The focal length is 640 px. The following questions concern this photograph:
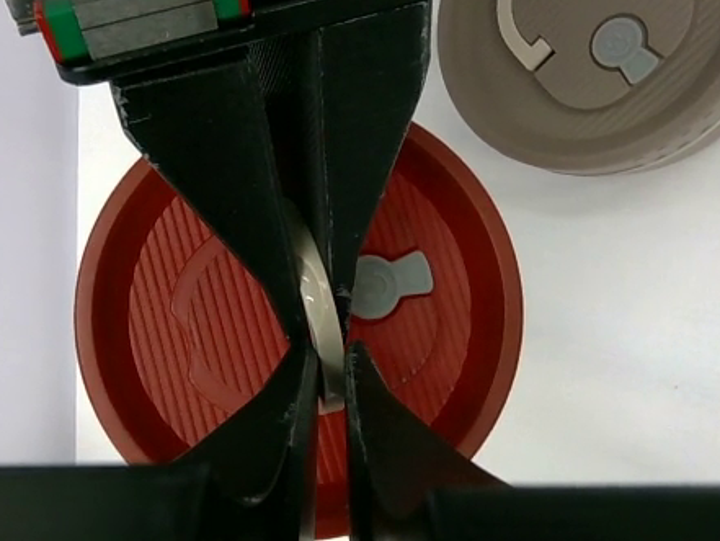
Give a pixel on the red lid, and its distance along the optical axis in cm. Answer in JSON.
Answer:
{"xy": [170, 322], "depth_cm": 16.4}

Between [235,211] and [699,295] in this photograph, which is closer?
[235,211]

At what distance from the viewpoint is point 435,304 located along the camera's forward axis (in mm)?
169

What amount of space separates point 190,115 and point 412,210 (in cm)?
8.3

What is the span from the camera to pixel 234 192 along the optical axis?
0.365 feet

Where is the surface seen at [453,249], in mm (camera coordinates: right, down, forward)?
(24, -6, 171)

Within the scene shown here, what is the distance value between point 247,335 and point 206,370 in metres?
0.014

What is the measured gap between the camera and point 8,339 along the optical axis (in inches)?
22.40

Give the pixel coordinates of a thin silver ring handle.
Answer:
(314, 290)

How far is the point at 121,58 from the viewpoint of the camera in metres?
0.090

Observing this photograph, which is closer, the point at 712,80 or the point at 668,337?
the point at 712,80

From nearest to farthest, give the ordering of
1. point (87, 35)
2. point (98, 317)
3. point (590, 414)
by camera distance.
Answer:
point (87, 35) → point (98, 317) → point (590, 414)

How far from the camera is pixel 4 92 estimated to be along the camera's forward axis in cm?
52.5

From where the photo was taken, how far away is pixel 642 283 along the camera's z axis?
11.10 inches

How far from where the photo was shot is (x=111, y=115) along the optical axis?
1.739 feet

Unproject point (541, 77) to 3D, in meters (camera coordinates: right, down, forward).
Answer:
(0.066, -0.071, 0.237)

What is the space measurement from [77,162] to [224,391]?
0.499 metres

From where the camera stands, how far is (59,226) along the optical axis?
23.06 inches

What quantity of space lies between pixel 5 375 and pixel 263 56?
1.881 feet
